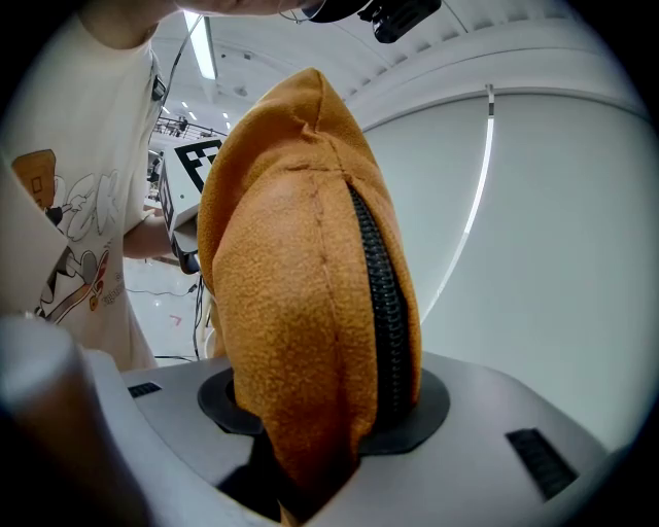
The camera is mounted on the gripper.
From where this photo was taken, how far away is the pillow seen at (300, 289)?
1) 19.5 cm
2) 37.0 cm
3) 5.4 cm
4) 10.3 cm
3) 5.4 cm
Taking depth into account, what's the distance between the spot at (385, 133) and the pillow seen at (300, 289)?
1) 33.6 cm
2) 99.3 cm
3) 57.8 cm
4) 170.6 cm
4) 170.6 cm
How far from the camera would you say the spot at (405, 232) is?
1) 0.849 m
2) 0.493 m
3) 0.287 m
1) 0.849 m
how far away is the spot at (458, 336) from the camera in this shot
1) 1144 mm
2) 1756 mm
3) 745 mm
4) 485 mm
4) 485 mm
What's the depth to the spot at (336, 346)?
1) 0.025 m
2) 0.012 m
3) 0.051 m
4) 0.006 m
3) 0.051 m
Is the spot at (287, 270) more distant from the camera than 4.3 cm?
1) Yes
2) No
1) Yes
